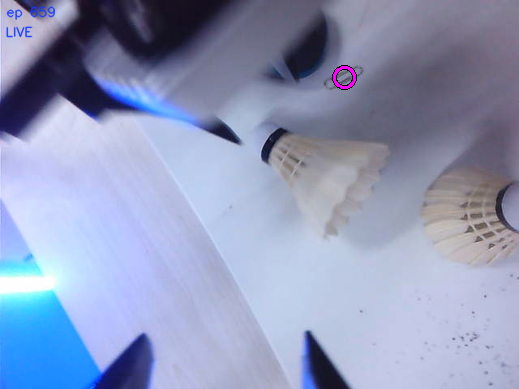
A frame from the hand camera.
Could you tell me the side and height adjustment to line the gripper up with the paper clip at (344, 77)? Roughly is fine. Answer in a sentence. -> The sideways and vertical offset from the gripper's axis to the paper clip at (344, 77) is 0.06 meters right and 0.01 meters up.
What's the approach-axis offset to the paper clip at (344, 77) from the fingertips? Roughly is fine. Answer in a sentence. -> The axial distance from the jaws to the paper clip at (344, 77) is 0.21 meters.
